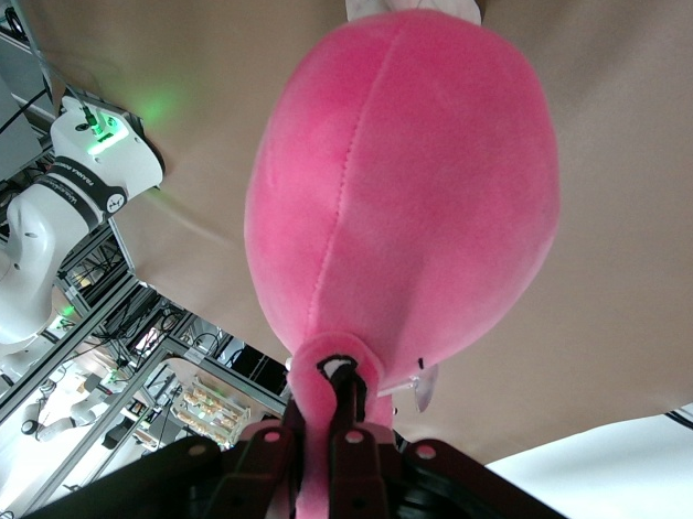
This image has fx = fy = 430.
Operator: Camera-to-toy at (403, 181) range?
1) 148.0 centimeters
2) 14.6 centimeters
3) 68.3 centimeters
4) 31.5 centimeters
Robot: 2)
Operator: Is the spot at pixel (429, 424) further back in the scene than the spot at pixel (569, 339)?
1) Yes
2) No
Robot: 1)
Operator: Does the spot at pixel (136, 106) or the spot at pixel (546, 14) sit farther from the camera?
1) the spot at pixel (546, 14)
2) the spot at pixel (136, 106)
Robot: 2)
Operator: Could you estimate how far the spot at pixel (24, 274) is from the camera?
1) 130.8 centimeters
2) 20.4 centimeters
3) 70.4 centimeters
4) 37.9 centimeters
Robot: 3)
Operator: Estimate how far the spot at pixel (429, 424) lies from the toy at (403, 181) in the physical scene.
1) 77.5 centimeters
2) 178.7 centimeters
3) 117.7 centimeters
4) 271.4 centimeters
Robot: 3)
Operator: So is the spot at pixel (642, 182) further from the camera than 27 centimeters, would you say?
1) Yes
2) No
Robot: 1)
